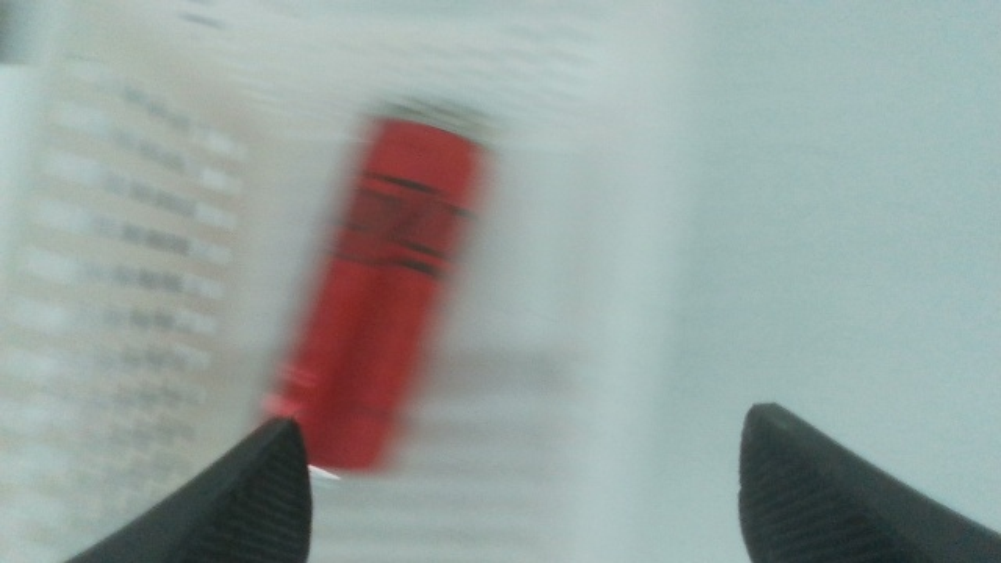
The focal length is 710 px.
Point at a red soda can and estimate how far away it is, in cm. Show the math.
Pixel: (385, 290)
Endpoints: (315, 465), (441, 128)
Size in pixels = sqrt((441 - 315)^2 + (465 - 128)^2) = 360 px
Actual size: about 13.7 cm
Depth = focal length * actual size / size in pixels = 710 * 13.7 / 360 = 27.0 cm
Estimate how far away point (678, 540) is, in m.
0.324
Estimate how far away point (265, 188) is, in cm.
32.2
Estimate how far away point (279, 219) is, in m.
0.321
